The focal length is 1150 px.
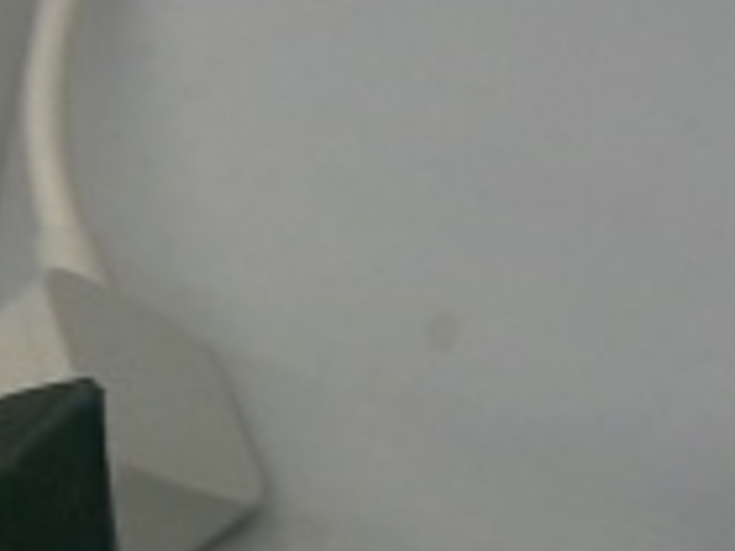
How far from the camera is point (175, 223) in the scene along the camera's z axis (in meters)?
0.22

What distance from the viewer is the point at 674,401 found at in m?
0.18

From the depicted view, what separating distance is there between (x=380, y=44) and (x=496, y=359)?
3.25 inches

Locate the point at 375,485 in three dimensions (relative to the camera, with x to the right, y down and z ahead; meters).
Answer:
(0.002, 0.033, 0.178)

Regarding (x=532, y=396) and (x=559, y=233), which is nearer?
(x=532, y=396)

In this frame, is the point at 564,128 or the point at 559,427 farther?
the point at 564,128

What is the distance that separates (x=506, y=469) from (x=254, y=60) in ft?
0.36

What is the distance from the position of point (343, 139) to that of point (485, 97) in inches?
1.15

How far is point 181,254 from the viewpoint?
21.2 cm

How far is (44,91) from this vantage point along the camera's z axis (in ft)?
0.69

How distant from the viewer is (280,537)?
17.5cm

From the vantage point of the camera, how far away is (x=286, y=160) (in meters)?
0.22

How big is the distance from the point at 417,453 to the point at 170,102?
97mm

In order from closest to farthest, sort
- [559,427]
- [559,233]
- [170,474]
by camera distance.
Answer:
1. [170,474]
2. [559,427]
3. [559,233]

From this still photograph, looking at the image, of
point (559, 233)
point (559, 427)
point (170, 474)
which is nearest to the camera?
point (170, 474)

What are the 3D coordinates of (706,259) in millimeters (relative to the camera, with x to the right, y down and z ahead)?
(60, -3, 195)

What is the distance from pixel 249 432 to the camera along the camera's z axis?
0.19 m

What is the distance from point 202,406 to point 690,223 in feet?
0.30

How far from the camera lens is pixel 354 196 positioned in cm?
21.5

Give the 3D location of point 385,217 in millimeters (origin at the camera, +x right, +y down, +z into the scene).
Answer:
(4, -10, 211)

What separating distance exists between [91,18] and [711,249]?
14.2cm

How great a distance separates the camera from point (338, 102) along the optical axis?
0.23 m
